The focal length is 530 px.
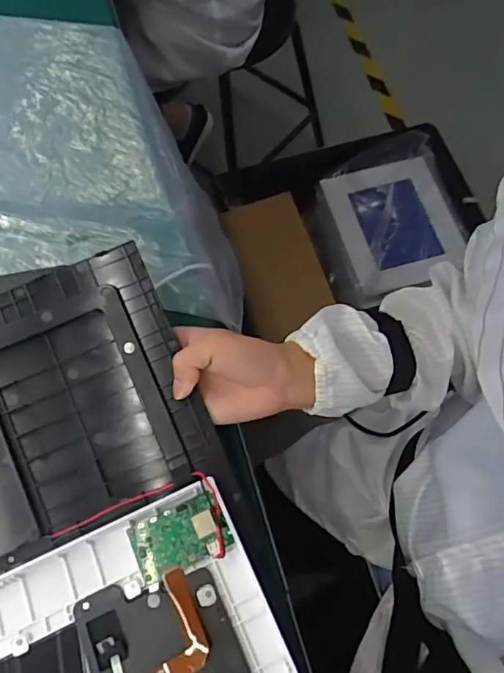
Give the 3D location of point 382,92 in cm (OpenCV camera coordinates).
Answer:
(34.8, -65.2, 141.1)

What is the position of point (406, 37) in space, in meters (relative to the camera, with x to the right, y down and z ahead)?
(0.404, -0.784, 1.381)

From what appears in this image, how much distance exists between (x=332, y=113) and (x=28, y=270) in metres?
1.162

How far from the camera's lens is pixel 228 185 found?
1.110m

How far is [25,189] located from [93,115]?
109mm

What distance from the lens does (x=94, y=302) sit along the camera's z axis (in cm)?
39.4

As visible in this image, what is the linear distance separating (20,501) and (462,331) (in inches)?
14.06

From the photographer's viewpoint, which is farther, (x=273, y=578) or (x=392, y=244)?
(x=392, y=244)

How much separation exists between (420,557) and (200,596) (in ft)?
0.687

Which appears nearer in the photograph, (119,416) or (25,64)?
(119,416)

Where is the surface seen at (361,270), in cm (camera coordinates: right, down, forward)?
(22.4, -13.6, 107.9)

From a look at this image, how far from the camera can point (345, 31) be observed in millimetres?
1402

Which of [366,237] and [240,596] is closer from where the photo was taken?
[240,596]

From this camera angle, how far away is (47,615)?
34.3 centimetres

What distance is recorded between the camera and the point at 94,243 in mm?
494

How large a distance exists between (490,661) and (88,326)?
1.394 feet

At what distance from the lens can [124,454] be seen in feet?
1.263

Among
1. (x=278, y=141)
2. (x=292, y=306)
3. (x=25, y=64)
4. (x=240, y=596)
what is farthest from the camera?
(x=278, y=141)

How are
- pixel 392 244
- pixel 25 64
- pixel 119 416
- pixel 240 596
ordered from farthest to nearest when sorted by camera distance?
pixel 392 244, pixel 25 64, pixel 119 416, pixel 240 596

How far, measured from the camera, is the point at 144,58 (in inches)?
33.64

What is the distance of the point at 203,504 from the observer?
0.370 m

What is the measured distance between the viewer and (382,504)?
1.820ft

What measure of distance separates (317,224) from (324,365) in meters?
0.860
